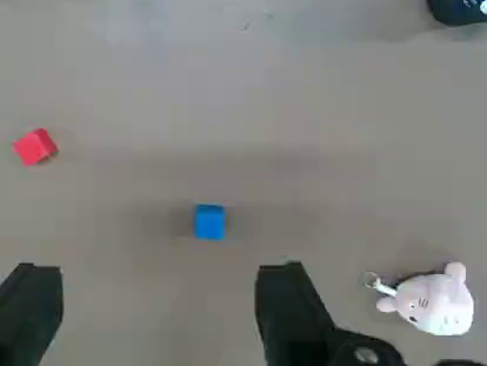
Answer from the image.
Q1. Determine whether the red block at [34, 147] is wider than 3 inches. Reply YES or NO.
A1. NO

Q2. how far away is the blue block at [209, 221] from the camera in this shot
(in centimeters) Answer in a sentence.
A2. The distance from the camera to the blue block at [209, 221] is 58 centimeters.

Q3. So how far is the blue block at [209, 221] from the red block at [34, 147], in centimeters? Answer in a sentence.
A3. As the crow flies, the blue block at [209, 221] to the red block at [34, 147] is 24 centimeters.

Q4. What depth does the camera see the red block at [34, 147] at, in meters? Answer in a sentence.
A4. The distance from the camera to the red block at [34, 147] is 0.57 meters.

